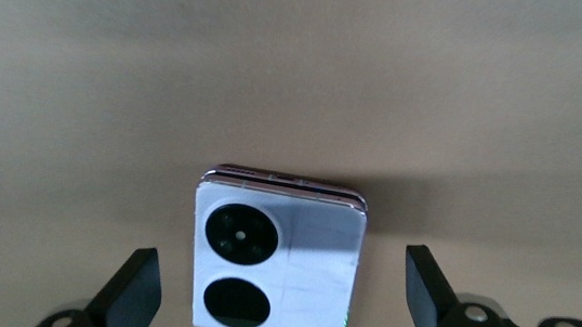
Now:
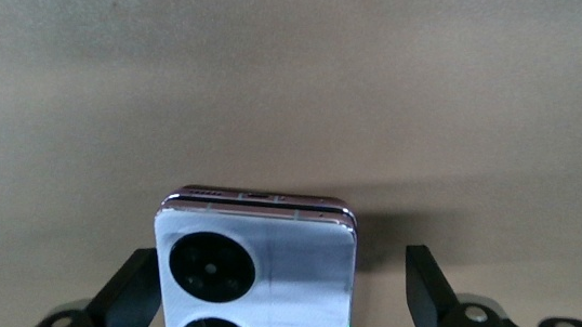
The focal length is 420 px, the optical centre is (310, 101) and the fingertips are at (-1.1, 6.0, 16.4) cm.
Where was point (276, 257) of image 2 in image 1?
[297, 230]
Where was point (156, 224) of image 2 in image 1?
[197, 194]
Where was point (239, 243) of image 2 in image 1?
[267, 215]
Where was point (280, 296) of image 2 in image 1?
[296, 264]
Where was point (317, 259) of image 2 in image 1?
[331, 235]
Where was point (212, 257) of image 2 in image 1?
[243, 225]
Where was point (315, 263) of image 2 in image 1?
[329, 239]
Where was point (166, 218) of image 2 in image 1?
[206, 189]
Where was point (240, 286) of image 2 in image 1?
[263, 252]
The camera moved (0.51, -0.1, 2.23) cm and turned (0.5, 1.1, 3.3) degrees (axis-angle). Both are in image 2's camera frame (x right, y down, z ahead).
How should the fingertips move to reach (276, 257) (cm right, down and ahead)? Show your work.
In image 1: (297, 230)
Lens distortion: small
With the camera's turn undone = (297, 230) rotated by (-0.5, -1.1, -3.3) degrees = (296, 235)
Shift in y = 235 - 257 = -22 px
Pixels from centre = 235 - 101 = 134 px
Depth = (focal length * move down - pixels from centre * move ahead) / shift = (420 * (-0.1) - 134 * 2.23) / (-22) = (-42 - 298.82) / (-22) = -340.82 / (-22) = 15.5 cm
Right of the camera = (x - centre x) * depth / focal length = (276 - 310) * 15.5 / 420 = -1.3 cm
Down from the camera = (y - centre y) * depth / focal length = (257 - 101) * 15.5 / 420 = 5.8 cm
From the fingertips = (right, down, depth) - fingertips = (-1.3, 5.8, 15.5) - (-1.1, 6.0, 16.4) = (-0.2, -0.2, -0.9) cm
Would the fingertips close on that exact spot? yes
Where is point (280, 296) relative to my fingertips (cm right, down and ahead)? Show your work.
In image 1: (296, 264)
Lens distortion: small
With the camera's turn undone = (296, 264) rotated by (-0.5, -1.1, -3.3) degrees = (297, 269)
Shift in y = 269 - 296 = -27 px
Pixels from centre = 269 - 101 = 168 px
Depth = (focal length * move down - pixels from centre * move ahead) / shift = (420 * (-0.1) - 168 * 2.23) / (-27) = (-42 - 374.64) / (-27) = -416.64 / (-27) = 15.4 cm
Right of the camera = (x - centre x) * depth / focal length = (280 - 310) * 15.4 / 420 = -1.1 cm
Down from the camera = (y - centre y) * depth / focal length = (296 - 101) * 15.4 / 420 = 7.2 cm
From the fingertips = (right, down, depth) - fingertips = (-1.1, 7.2, 15.4) - (-1.1, 6.0, 16.4) = (0.0, 1.2, -1.0) cm
Would the fingertips close on that exact spot? maybe
